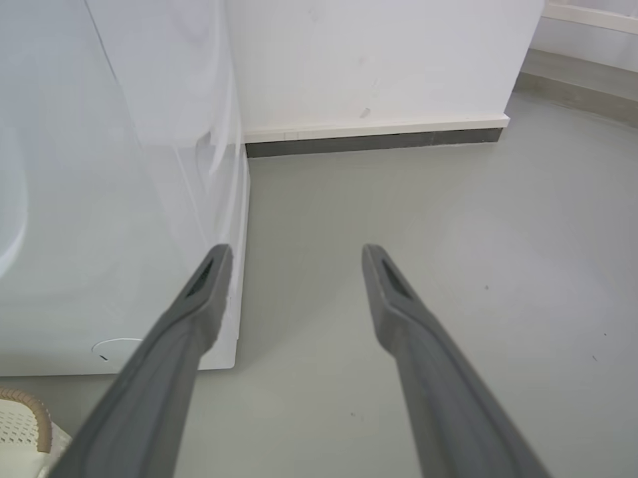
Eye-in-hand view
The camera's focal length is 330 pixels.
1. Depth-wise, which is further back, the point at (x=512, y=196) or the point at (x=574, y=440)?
point at (x=512, y=196)
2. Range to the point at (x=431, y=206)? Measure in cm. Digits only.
75.4
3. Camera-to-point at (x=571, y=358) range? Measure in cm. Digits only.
50.8
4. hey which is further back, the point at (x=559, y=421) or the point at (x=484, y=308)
point at (x=484, y=308)
